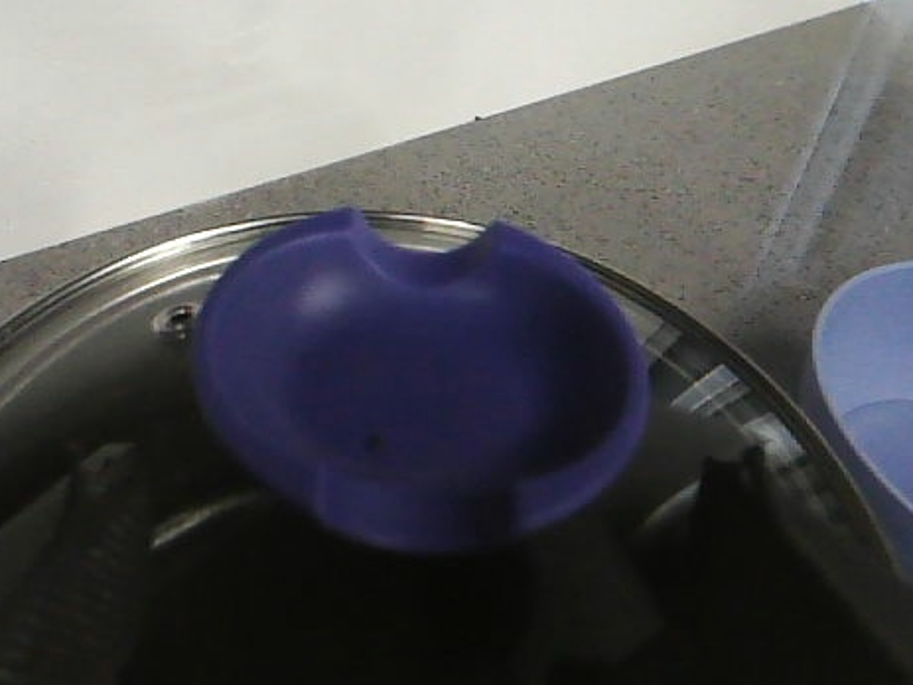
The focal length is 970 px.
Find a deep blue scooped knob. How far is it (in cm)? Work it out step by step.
Pixel: (417, 381)
Endpoints: (193, 364), (649, 405)
Apparent size = √((649 − 193)² + (405 − 364)²) = 458 px
Real size ≈ 5.9 cm
Depth = focal length × real size / apparent size = 970 × 5.9 / 458 = 12.5 cm
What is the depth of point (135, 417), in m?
0.18
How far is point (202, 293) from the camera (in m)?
0.20
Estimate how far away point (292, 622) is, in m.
0.15
